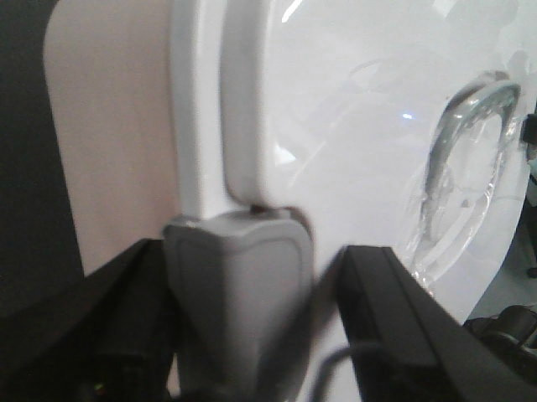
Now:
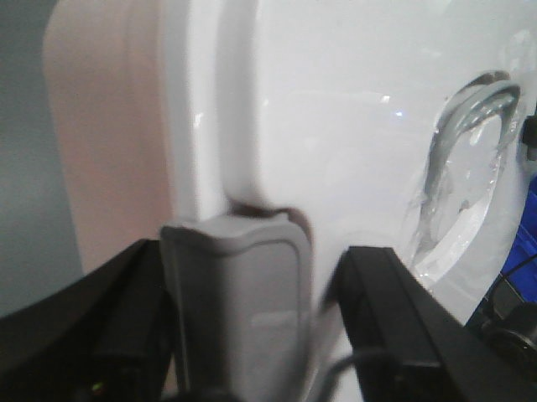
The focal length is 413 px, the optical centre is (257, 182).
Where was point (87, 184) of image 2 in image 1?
[92, 180]
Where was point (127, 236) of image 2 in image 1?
[133, 235]
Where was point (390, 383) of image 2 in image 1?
on the gripper
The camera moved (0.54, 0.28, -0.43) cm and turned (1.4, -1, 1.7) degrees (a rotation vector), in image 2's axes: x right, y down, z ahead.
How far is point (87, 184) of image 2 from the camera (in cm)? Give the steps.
Match in image 1: (92, 180)
Lens distortion: small
With the camera's turn undone = (92, 180) rotated by (-1.4, 1, -1.7) degrees = (100, 195)
Shift in x = 100 - 87 = 13 px
Pixels from centre = 100 - 257 = -157 px
Depth = (focal length × move right - pixels from centre × move ahead) / shift = (413 × 0.54 - (-157) × (-0.43)) / 13 = (223.02 - 67.51) / 13 = 155.51 / 13 = 12.0 cm
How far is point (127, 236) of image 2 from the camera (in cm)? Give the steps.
Match in image 1: (133, 235)
Lens distortion: small
With the camera's turn undone = (133, 235) rotated by (-1.4, 1, -1.7) degrees = (142, 249)
Shift in x = 142 - 127 = 15 px
Pixels from centre = 142 - 257 = -115 px
Depth = (focal length × move right - pixels from centre × move ahead) / shift = (413 × 0.54 - (-115) × (-0.43)) / 15 = (223.02 - 49.45) / 15 = 173.57 / 15 = 11.6 cm
